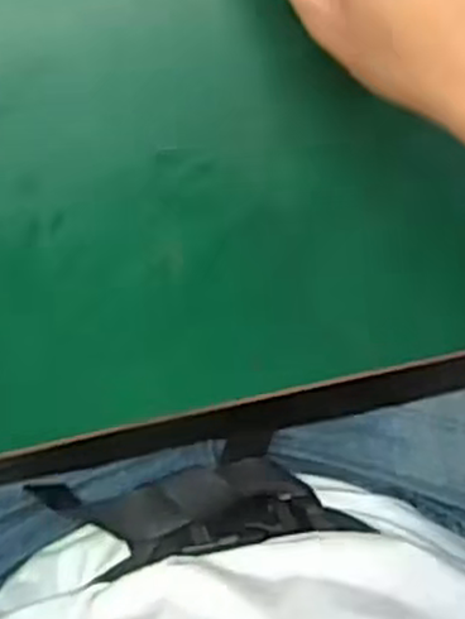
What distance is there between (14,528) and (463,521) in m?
0.26

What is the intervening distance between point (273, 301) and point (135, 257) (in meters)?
0.07

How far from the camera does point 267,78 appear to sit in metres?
0.40

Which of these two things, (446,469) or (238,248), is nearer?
(238,248)

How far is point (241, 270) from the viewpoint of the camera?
0.41m

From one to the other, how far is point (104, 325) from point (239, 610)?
136mm

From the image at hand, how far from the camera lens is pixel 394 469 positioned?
554mm

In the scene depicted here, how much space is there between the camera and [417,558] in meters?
0.41

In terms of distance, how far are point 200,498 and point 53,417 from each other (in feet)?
0.26

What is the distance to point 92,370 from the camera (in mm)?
412

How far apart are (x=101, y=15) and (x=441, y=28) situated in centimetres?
16.8

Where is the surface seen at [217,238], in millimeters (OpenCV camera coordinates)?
(-7, -36, 412)

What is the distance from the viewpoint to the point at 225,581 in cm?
39.6

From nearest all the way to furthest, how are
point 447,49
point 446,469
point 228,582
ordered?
point 447,49 → point 228,582 → point 446,469

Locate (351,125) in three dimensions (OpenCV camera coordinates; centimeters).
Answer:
(5.7, -8.8, 39.7)

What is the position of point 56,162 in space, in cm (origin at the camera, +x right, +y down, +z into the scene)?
(-8.6, -7.1, 39.3)

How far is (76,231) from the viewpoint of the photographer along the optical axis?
1.317ft

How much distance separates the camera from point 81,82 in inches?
15.22

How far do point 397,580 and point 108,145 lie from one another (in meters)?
0.23

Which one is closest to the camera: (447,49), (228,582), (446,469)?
(447,49)

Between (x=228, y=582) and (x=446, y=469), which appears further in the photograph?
(x=446, y=469)

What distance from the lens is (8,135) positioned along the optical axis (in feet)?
1.27
